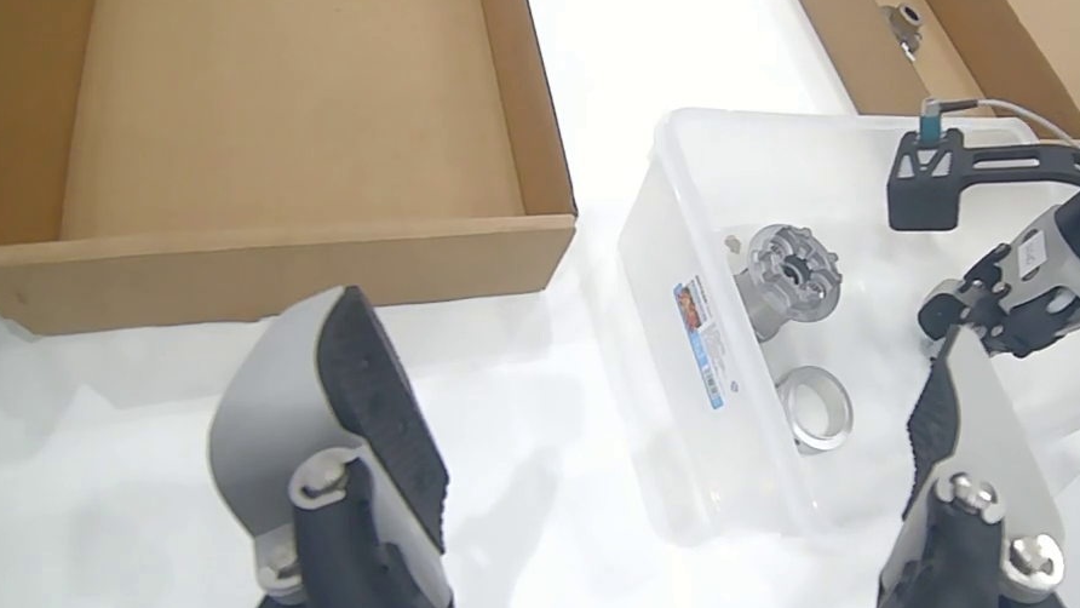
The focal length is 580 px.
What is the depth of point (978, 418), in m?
0.091
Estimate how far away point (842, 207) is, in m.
0.417
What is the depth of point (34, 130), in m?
0.227
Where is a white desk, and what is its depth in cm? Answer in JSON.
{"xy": [50, 510], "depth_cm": 20.8}
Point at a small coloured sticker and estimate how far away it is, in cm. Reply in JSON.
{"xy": [704, 325], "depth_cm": 26.4}
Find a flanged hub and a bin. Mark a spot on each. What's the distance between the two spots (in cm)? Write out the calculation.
Flanged hub: pixel (793, 267), depth: about 30.9 cm
Bin: pixel (665, 453), depth: about 30.1 cm
Offset across the image: about 11.9 cm
Depth offset = 30.9 - 30.1 = 0.8 cm
Straight-line distance = sqrt(offset across the image^2 + depth offset^2) = sqrt(11.9^2 + 0.8^2) = 11.9 cm
